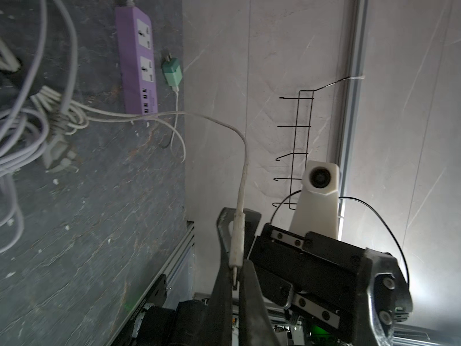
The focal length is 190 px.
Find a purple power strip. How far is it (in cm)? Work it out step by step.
Pixel: (134, 26)
Edges: (119, 61), (153, 58)
Size in pixels = √((153 − 119)² + (61 − 58)²) = 34 px
Real size ≈ 5.5 cm
Depth = focal length × real size / size in pixels = 190 × 5.5 / 34 = 30.7 cm
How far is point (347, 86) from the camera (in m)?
0.53
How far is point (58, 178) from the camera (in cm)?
22.2
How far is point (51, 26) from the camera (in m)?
0.20
